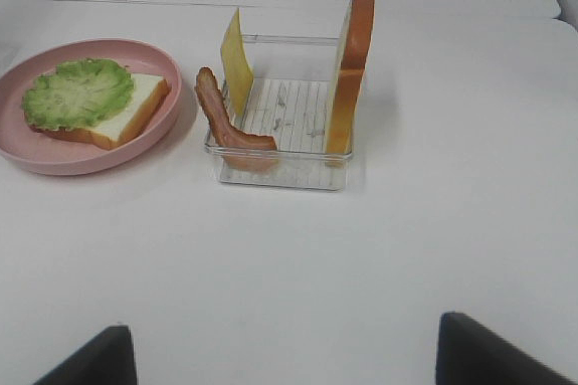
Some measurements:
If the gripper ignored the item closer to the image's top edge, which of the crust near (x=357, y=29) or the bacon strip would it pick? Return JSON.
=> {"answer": "the bacon strip"}
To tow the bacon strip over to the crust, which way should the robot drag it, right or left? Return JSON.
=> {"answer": "right"}
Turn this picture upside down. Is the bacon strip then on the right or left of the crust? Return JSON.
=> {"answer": "right"}
